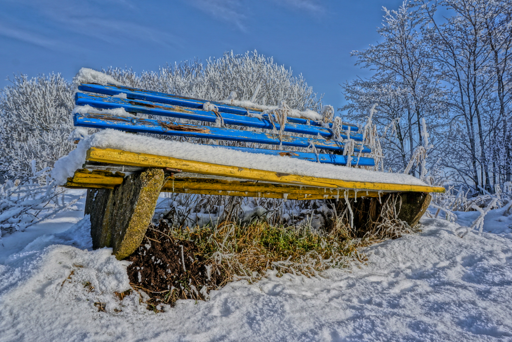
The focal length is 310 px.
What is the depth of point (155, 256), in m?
1.29
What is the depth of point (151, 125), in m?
1.60
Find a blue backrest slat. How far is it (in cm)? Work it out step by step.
Location: (202, 131)
Opposite edges: (73, 117), (368, 150)
Apparent size = √((368 - 73)² + (150 - 117)²) = 297 px
Actual size ≈ 163.4 cm
Depth = focal length · actual size / apparent size = 310 · 163.4 / 297 = 170.6 cm
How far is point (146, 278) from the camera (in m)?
1.23
